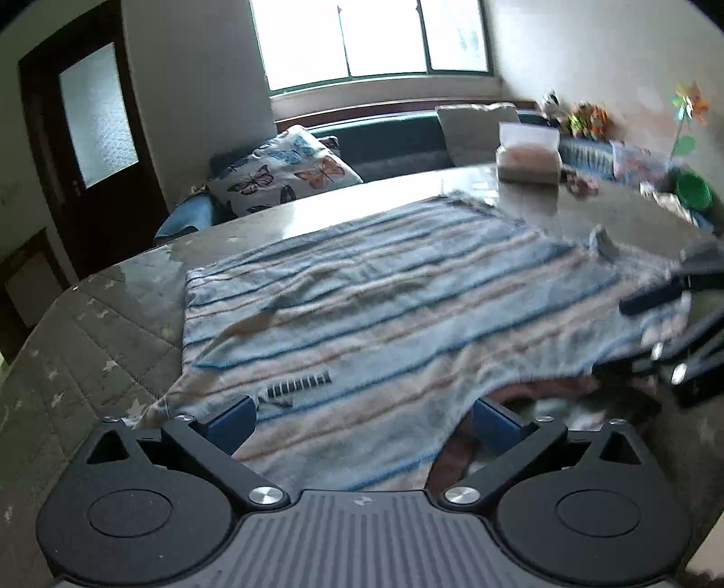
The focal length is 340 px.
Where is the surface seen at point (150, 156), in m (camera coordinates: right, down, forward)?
(-1.265, -0.947, 1.517)

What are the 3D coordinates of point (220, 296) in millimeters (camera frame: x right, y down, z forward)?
(-157, -22, 340)

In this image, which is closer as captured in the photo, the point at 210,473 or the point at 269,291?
the point at 210,473

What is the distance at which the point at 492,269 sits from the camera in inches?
12.28

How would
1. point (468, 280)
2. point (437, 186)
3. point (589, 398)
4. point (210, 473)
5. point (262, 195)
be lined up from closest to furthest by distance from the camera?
point (210, 473) < point (589, 398) < point (468, 280) < point (437, 186) < point (262, 195)

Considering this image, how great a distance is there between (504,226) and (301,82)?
2.499 meters

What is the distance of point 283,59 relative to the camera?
1.948 metres

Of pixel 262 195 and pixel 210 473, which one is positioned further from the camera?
pixel 262 195

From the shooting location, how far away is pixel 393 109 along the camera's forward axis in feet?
6.618

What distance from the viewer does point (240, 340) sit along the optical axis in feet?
0.908

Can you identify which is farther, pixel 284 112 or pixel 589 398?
pixel 284 112

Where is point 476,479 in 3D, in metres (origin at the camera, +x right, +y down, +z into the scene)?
(0.025, 0.036, 0.067)

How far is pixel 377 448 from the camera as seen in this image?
0.579 feet

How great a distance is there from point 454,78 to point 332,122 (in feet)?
3.932

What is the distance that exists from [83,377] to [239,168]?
144.9cm

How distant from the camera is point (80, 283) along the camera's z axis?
1.695 feet

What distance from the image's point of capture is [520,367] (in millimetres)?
207

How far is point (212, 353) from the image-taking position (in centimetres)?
25.5

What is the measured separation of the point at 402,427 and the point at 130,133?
219.0cm

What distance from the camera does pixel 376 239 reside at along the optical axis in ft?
1.332

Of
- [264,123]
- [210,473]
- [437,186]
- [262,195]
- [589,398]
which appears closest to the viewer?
[210,473]

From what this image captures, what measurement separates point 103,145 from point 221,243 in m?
2.182

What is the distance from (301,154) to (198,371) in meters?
1.512
